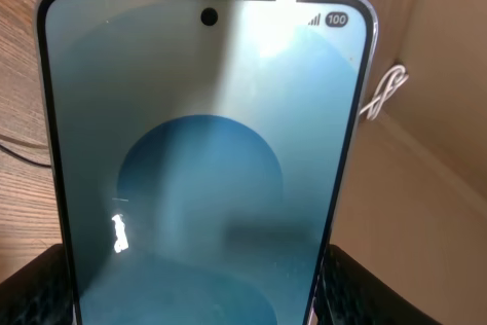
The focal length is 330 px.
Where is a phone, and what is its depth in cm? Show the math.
Position in the image: (204, 77)
Endpoints: (51, 155), (345, 155)
Apparent span = 345 - 51 = 294 px
Actual span ~ 6.8 cm
Depth = focal length * actual span / apparent span = 330 * 6.8 / 294 = 7.6 cm
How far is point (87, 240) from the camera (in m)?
0.082
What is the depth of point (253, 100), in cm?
7.2
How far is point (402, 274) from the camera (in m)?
0.755
